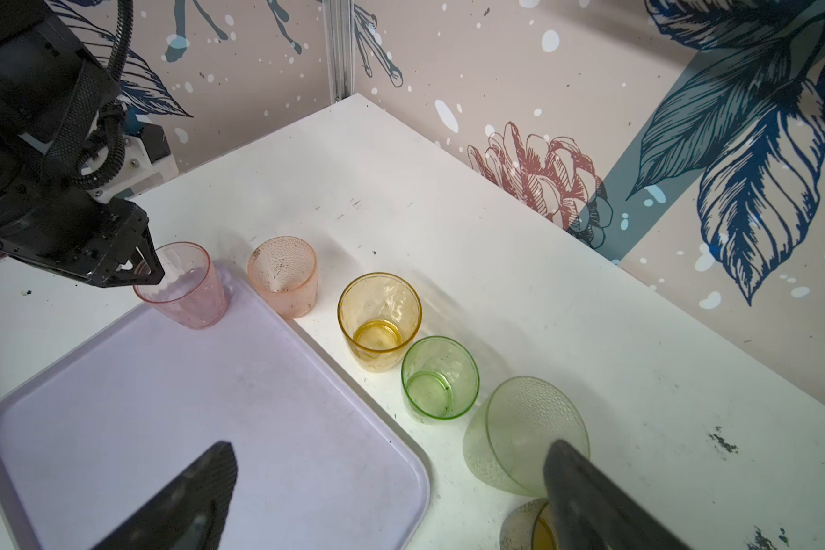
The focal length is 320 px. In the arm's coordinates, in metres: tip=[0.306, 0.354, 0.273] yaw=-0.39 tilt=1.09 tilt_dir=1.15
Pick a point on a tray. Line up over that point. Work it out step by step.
Tray: pixel (85, 441)
Going straight down, the gripper lands at: (373, 498)
Gap right in the image ≈ -0.285 m
Gap up in the image ≈ 0.045 m
Image right, in the arm's axes = (cos(yaw), sin(yaw)) = (cos(-0.39), sin(-0.39)) = (0.925, -0.380)
Image up, in the arm's axes = (-sin(yaw), cos(yaw)) = (0.380, 0.925)
Move = gap right × image right + gap up × image up = -0.285 × (0.925, -0.380) + 0.045 × (0.380, 0.925) = (-0.247, 0.150) m
Target = tip + move = (0.306, 0.354) + (-0.247, 0.150) = (0.059, 0.504) m
Distance to move = √((-0.247)² + 0.150²) = 0.289 m
Lined up before moving (within 0.02 m)? 0.289 ≥ 0.02, so no
